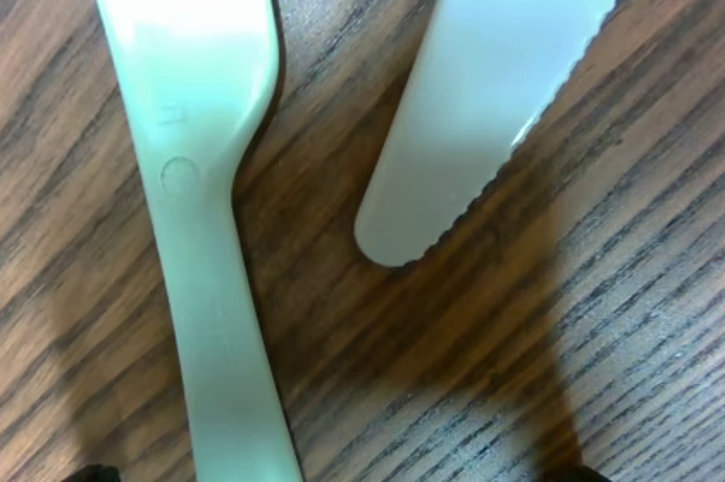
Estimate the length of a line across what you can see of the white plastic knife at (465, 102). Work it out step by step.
Physical size ≈ 1.8 cm
Edges: (413, 67), (520, 139)
Apparent size = √((520 − 413)² + (139 − 67)²) = 129 px
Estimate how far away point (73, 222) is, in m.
0.087
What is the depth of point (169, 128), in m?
0.078
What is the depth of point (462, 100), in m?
0.074
